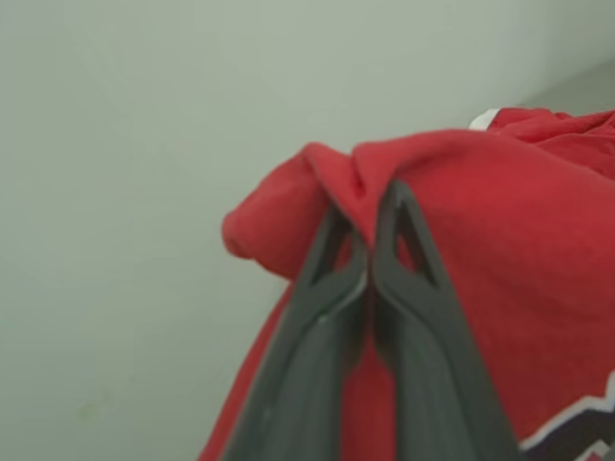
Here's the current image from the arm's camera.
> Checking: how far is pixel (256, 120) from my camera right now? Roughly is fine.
61 cm
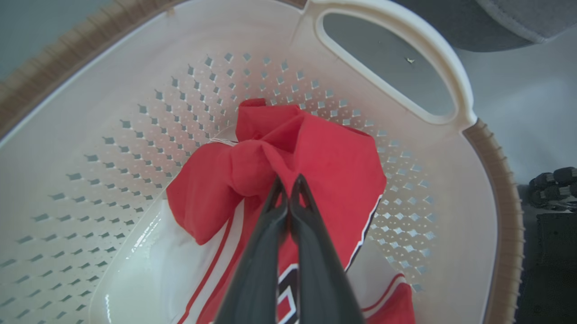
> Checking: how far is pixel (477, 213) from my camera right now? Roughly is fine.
13 cm
